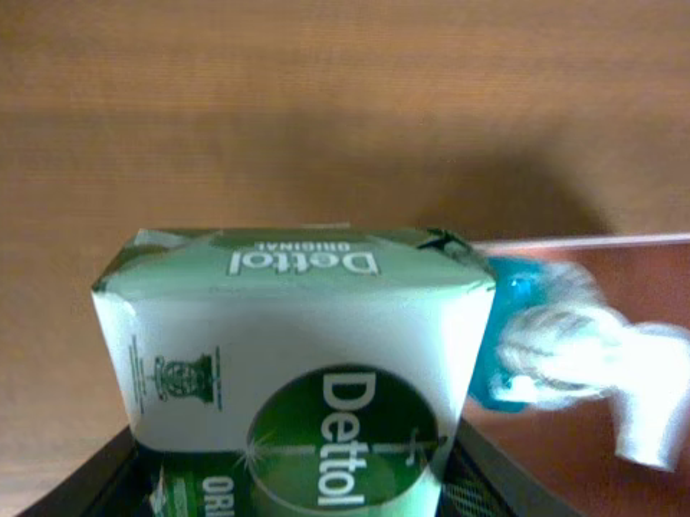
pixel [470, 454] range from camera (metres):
0.071
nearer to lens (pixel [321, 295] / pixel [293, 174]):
pixel [321, 295]
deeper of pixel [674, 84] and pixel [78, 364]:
pixel [674, 84]
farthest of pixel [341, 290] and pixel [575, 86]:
pixel [575, 86]
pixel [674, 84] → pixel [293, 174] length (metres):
0.318
